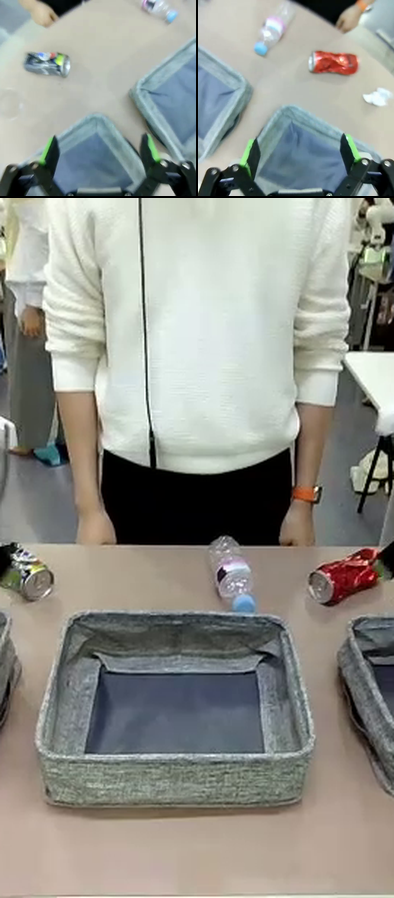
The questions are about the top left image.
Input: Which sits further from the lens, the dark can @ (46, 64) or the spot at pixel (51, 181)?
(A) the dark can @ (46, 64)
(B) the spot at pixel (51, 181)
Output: (A) the dark can @ (46, 64)
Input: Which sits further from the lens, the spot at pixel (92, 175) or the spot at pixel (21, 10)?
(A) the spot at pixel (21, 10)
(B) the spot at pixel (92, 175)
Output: (A) the spot at pixel (21, 10)
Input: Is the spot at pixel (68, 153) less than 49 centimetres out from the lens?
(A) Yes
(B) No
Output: (A) Yes
